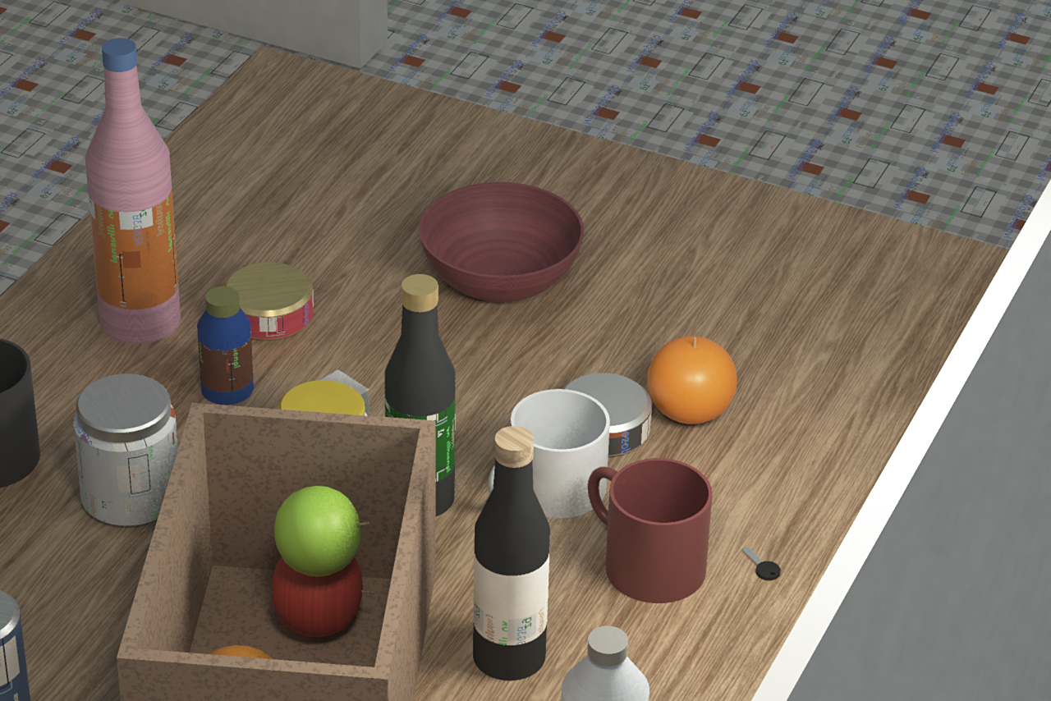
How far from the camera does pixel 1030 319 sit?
2252mm

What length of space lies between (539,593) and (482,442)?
311 mm

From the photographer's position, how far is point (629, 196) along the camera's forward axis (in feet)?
9.35

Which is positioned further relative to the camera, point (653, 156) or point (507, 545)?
point (653, 156)

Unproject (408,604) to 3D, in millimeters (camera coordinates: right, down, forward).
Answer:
(-90, 196, 2171)

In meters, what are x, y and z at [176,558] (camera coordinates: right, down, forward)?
(-0.275, 0.164, 2.218)

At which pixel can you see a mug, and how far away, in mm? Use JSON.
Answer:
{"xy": [654, 528], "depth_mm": 2323}

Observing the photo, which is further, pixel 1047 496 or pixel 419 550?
pixel 1047 496

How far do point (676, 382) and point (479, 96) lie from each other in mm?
1874

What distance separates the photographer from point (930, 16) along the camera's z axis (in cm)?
455.0

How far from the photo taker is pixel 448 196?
2.74 m

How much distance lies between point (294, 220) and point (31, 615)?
0.60 metres

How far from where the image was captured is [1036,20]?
4546 mm

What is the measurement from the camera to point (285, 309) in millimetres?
2631

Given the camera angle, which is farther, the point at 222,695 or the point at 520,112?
the point at 520,112

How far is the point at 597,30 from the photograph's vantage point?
4.49m

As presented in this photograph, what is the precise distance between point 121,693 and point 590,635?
0.35 m

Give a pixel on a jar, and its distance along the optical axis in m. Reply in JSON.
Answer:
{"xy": [125, 448], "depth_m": 2.379}

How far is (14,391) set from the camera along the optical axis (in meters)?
2.43
